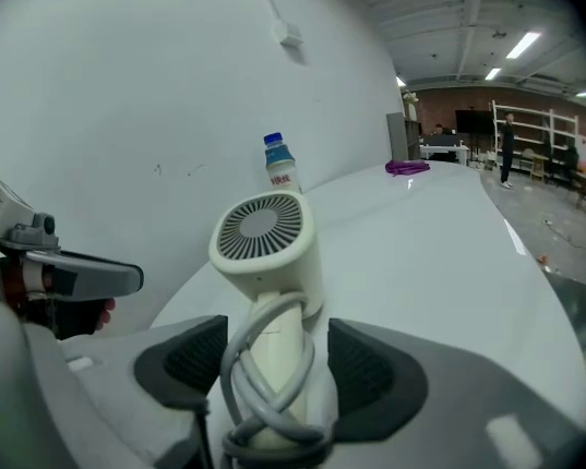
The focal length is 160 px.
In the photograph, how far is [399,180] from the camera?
1.556ft

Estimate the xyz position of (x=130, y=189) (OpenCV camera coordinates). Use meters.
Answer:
(-0.320, -0.093, 0.231)

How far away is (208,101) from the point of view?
298mm

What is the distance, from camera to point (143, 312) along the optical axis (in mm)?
272

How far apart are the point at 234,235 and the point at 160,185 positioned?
0.31 meters

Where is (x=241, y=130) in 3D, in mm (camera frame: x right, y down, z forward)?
(-129, -273, 374)

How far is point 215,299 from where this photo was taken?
216mm

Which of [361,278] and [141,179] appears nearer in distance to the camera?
[361,278]

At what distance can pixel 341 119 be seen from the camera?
0.66m

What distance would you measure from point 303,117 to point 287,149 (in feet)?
0.93

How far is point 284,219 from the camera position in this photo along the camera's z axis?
0.342ft

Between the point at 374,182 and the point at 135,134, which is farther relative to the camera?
the point at 374,182

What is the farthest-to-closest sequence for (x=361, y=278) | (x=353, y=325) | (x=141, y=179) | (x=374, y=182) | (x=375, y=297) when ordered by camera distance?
(x=374, y=182)
(x=141, y=179)
(x=361, y=278)
(x=375, y=297)
(x=353, y=325)

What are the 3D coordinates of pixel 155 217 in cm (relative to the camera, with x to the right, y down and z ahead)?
(-28.7, -3.7, 27.7)

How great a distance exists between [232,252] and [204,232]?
31.7 cm

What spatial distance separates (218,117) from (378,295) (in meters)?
0.47

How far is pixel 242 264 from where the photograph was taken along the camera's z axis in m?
0.09

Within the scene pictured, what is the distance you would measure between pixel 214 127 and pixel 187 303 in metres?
0.39

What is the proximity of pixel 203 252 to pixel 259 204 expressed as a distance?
12.52 inches

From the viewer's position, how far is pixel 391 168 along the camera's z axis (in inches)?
21.58

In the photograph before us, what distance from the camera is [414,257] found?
19.9cm

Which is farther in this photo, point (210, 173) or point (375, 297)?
point (210, 173)

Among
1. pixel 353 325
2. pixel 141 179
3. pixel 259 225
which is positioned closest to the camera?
pixel 353 325
